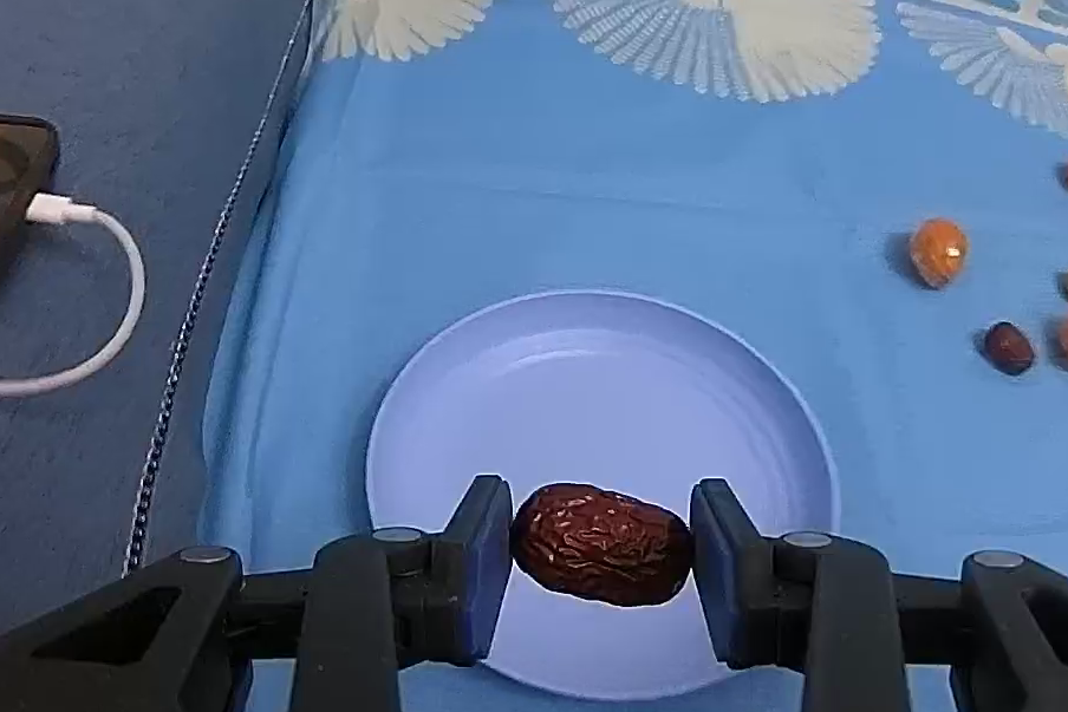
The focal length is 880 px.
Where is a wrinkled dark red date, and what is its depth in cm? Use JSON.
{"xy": [596, 543], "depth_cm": 13.1}
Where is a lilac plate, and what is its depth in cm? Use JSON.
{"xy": [609, 390], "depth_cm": 41.7}
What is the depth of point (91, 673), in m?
0.064
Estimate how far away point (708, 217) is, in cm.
52.0
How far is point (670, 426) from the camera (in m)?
0.409
